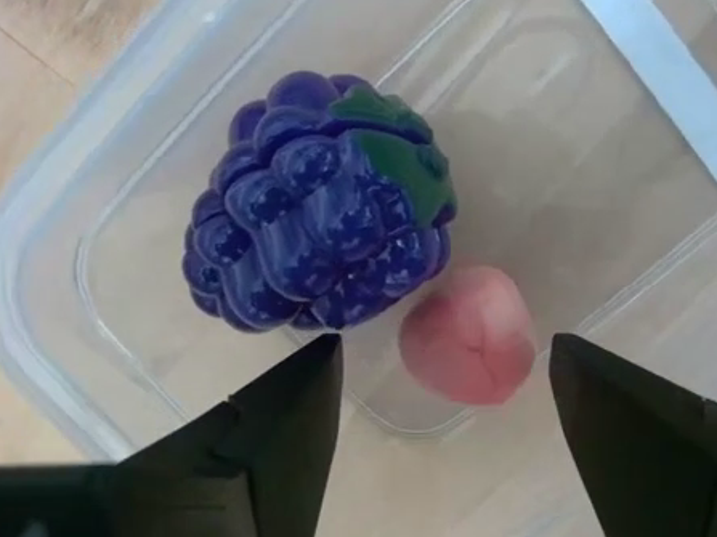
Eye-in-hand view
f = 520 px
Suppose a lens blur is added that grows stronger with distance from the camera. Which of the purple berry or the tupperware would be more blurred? the tupperware
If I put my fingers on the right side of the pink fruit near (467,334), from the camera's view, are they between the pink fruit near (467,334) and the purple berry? no
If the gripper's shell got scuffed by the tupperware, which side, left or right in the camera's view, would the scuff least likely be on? right
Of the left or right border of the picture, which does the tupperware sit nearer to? left
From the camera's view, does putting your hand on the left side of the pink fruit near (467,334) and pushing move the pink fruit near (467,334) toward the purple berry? no
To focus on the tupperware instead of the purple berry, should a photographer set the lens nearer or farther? farther
